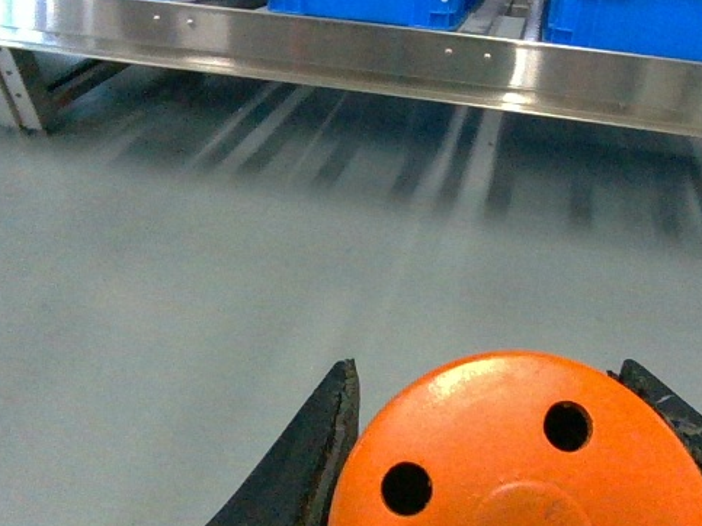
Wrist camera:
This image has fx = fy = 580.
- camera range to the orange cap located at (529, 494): 6 cm
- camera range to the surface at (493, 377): 7 cm
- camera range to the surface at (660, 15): 82 cm
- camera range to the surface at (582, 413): 7 cm
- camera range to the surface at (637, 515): 6 cm
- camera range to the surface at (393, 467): 7 cm
